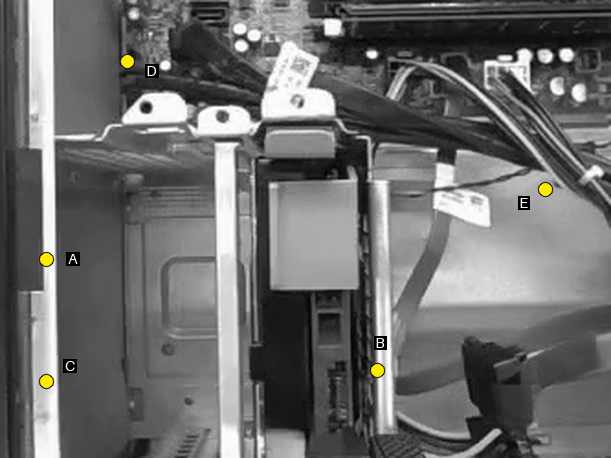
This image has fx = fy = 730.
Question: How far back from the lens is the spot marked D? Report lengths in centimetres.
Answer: Around 30.2cm.

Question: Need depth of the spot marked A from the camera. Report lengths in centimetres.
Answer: Around 16.5cm.

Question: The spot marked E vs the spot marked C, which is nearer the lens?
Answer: The spot marked C.

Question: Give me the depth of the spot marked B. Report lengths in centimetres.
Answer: Around 18.7cm.

